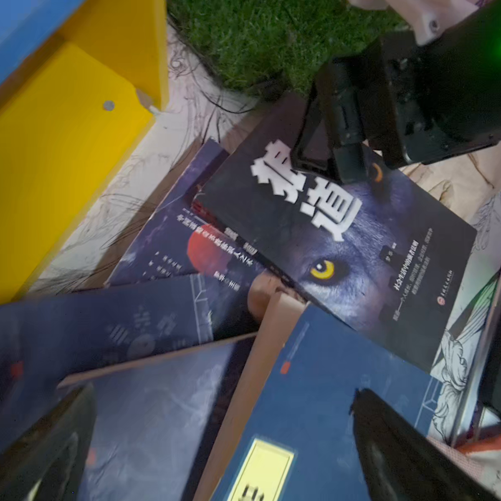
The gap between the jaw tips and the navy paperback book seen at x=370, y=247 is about 19.0 centimetres.
